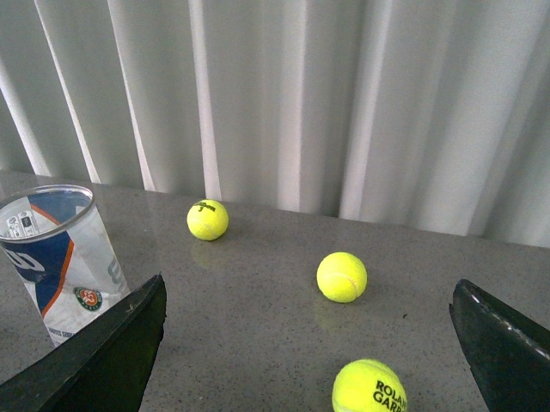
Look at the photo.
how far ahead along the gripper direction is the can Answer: approx. 14.1 cm
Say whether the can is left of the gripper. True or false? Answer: true
